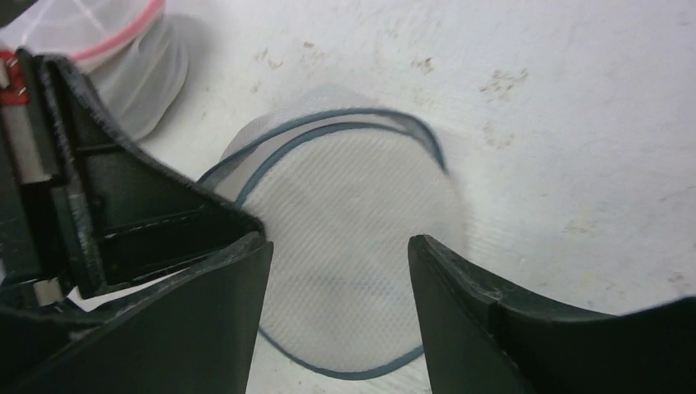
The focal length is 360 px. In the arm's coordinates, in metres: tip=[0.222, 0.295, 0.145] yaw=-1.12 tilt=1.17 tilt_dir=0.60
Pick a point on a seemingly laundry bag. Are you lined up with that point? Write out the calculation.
Seemingly laundry bag: pixel (331, 168)
Going straight down, the gripper lands at: (377, 255)
Offset right in the picture ≈ -0.018 m
Offset up in the picture ≈ 0.048 m
Picture right, in the arm's axes = (cos(yaw), sin(yaw)) = (cos(-1.12), sin(-1.12)) = (0.436, -0.900)
Picture up, in the arm's axes = (-sin(yaw), cos(yaw)) = (0.900, 0.436)
Move = offset right × picture right + offset up × picture up = -0.018 × (0.436, -0.900) + 0.048 × (0.900, 0.436) = (0.035, 0.037) m
Goal = tip + move = (0.222, 0.295) + (0.035, 0.037) = (0.257, 0.332) m
Length of the move = √(0.035² + 0.037²) = 0.051 m
Lined up (within 0.02 m)? 0.051 ≥ 0.02, so no
